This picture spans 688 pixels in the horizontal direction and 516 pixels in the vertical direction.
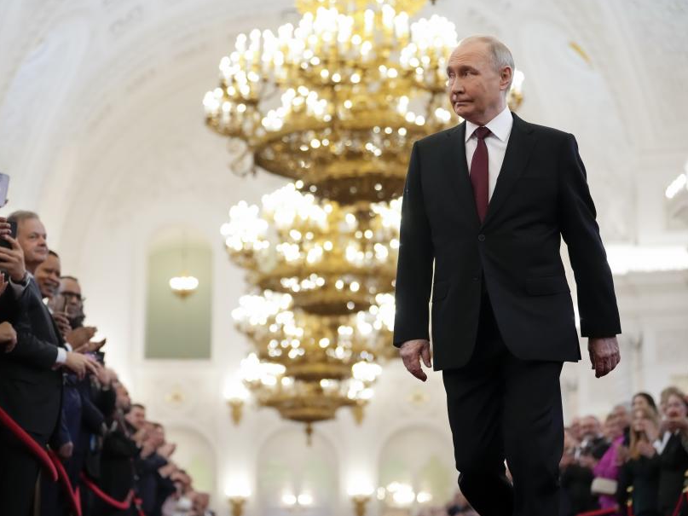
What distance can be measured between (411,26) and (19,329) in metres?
8.59

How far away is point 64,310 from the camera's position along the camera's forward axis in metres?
8.85

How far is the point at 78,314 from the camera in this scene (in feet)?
30.0

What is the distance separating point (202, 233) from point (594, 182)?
999cm

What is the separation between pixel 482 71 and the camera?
186 inches

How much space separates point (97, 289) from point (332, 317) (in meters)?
10.3

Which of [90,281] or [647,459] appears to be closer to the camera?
[647,459]

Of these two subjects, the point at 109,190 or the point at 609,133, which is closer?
the point at 609,133

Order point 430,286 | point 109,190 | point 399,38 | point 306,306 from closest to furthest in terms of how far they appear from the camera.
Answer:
point 430,286
point 399,38
point 306,306
point 109,190

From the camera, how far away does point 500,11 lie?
22.0 m

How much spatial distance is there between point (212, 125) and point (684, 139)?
293 inches

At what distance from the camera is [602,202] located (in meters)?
21.3

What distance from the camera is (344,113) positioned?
1394 cm

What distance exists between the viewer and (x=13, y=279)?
6438 millimetres

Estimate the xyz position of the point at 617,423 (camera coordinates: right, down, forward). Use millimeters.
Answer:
(2366, 1430, 11191)

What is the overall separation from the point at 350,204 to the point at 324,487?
14.2m

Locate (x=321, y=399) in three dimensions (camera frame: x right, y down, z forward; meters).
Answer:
(-0.36, 2.32, 21.19)

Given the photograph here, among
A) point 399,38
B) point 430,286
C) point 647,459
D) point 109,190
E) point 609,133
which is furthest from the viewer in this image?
point 109,190

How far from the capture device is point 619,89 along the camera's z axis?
737 inches

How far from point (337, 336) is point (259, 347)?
1304mm

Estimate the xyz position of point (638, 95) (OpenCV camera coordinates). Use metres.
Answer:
(4.17, -2.30, 18.34)

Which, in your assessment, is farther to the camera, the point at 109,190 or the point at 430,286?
the point at 109,190

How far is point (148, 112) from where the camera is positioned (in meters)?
26.3
